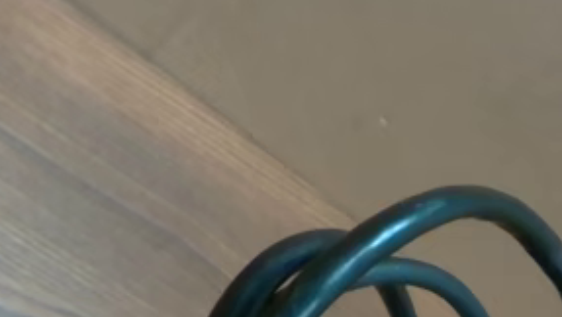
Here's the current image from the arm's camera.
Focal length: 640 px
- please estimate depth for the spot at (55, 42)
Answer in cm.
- 50.9 cm
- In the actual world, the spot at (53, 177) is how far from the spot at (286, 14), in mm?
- 230 mm
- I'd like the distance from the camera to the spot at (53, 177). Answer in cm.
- 44.7 cm
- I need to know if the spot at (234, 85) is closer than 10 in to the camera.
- no
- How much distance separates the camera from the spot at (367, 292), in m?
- 0.635 m
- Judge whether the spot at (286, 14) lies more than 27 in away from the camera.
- no
